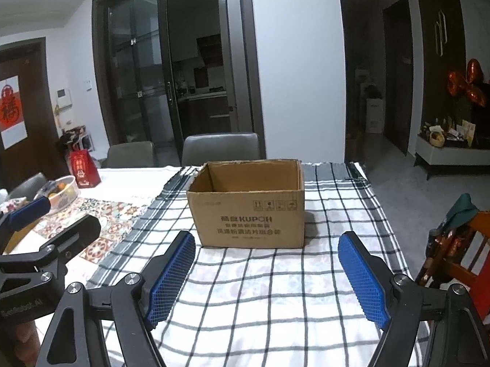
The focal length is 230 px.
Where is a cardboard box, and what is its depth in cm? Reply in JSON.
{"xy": [250, 203], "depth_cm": 42.0}
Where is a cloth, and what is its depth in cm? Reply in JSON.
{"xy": [258, 320], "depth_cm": 32.0}
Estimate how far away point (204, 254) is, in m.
0.471
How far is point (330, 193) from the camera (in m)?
0.658
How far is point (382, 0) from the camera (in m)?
2.341
